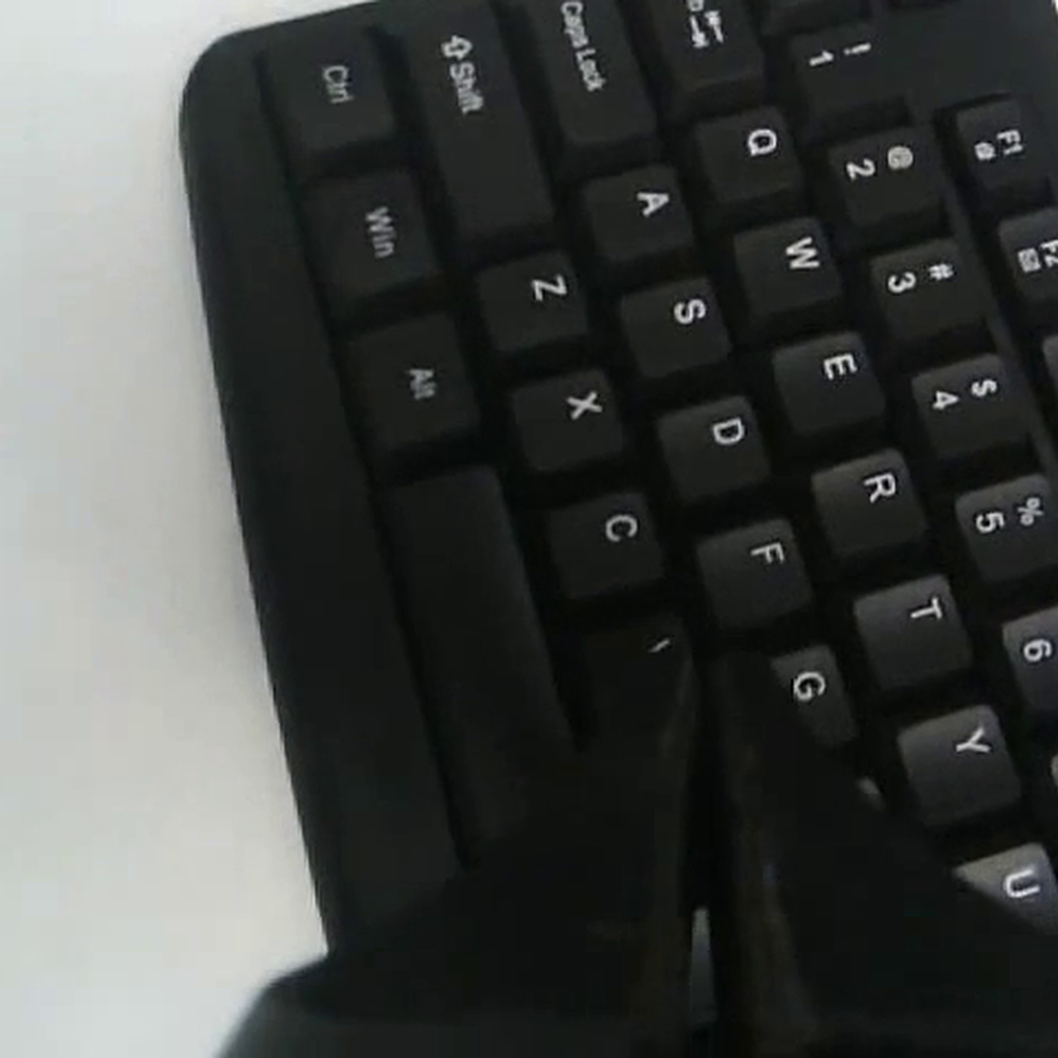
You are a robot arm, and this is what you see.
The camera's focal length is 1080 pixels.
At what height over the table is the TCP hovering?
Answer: about 4.8 centimeters
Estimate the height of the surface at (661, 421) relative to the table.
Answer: about 2.1 centimeters
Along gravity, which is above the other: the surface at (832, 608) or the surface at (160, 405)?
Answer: the surface at (832, 608)
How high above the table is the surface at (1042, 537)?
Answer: about 2.3 centimeters
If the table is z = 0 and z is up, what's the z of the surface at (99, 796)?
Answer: about 0.0 centimeters
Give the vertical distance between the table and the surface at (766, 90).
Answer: about 2.0 centimeters
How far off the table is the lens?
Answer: about 17.2 centimeters
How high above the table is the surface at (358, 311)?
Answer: about 1.7 centimeters
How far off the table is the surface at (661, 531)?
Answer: about 2.0 centimeters
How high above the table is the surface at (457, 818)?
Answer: about 1.7 centimeters
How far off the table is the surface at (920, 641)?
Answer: about 2.3 centimeters
